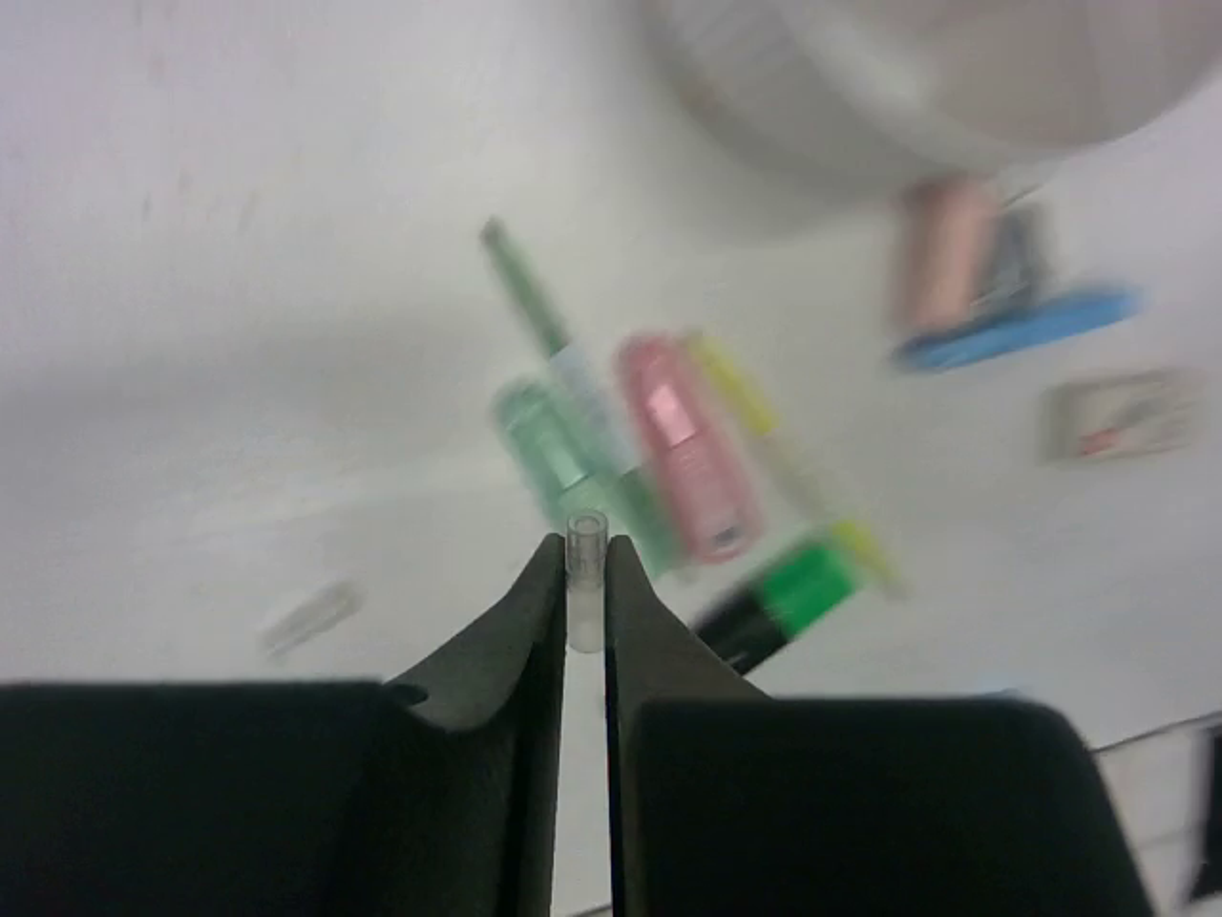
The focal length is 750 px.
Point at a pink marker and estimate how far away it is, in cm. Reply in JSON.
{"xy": [707, 491], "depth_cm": 26.5}
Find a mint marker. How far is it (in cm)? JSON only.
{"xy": [646, 524], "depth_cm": 26.8}
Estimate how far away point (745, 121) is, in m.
0.221
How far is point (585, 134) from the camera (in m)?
0.238
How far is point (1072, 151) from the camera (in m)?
0.179
